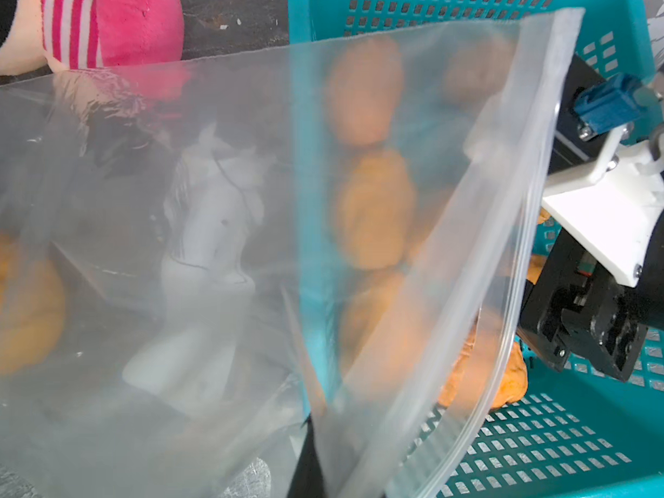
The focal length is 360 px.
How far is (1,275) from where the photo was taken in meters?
0.271

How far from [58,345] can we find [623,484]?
388 millimetres

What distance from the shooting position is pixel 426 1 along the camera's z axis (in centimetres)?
27.9

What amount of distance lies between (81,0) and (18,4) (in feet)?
0.127

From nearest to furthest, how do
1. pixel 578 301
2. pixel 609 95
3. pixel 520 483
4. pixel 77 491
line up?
pixel 609 95 < pixel 578 301 < pixel 520 483 < pixel 77 491

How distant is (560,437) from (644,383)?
7.0cm

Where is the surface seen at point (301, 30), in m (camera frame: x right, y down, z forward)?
(-0.018, -0.125, 0.212)

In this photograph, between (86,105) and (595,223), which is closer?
(595,223)

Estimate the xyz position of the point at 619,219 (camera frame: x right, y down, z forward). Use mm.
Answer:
(131, -13, 163)

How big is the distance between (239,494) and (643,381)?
1.009 ft

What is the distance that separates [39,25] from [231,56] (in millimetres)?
131

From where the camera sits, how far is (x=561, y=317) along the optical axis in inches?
7.21

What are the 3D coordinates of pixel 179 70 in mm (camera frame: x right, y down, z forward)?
(-129, -142, 301)

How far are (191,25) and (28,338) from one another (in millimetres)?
267

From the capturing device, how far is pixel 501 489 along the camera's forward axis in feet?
0.742

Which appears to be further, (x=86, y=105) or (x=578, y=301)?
(x=86, y=105)

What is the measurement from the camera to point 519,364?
0.926 feet

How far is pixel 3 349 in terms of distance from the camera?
27.0 centimetres

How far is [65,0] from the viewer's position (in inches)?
9.37

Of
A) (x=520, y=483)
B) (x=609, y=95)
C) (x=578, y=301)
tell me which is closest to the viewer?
(x=609, y=95)

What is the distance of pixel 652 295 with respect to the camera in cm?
16.7

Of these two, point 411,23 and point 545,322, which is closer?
point 545,322

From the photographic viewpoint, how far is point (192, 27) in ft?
1.017
